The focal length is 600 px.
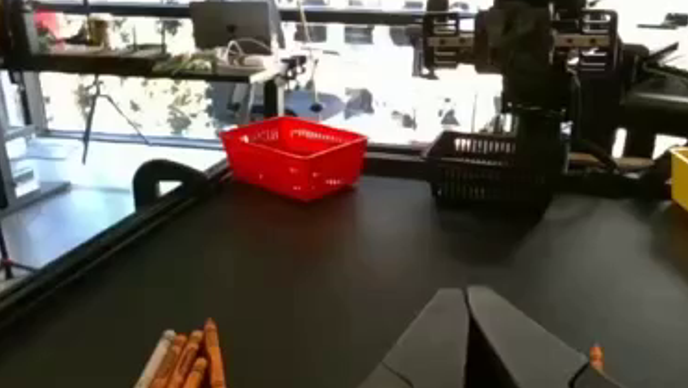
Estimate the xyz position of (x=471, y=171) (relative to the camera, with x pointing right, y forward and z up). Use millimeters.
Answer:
(139, 641, 24)

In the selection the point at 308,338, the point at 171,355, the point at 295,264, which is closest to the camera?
the point at 171,355

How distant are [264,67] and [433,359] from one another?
2.185m

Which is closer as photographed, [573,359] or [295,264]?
[573,359]

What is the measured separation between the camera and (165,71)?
6.865ft

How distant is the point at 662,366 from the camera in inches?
15.03

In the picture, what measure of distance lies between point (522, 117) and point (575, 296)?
0.978 ft

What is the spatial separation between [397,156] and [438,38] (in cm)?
17.2

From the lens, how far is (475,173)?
640mm

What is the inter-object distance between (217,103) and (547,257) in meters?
3.004

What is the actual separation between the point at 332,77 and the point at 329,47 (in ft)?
0.501

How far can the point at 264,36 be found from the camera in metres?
2.407

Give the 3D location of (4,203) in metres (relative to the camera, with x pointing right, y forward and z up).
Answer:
(-1.570, 2.890, -0.046)

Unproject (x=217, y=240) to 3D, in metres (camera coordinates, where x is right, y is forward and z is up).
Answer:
(-0.118, 0.576, -0.044)

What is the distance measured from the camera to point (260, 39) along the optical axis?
7.923 ft

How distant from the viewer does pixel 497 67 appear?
63.6cm

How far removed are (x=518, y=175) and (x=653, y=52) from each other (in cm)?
57.2

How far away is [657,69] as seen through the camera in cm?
104.1

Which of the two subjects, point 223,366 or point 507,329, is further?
point 223,366

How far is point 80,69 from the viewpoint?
2.208m

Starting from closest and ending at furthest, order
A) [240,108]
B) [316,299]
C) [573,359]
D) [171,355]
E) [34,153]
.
1. [573,359]
2. [171,355]
3. [316,299]
4. [240,108]
5. [34,153]

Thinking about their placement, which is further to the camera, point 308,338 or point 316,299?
point 316,299

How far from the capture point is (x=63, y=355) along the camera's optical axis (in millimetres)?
404
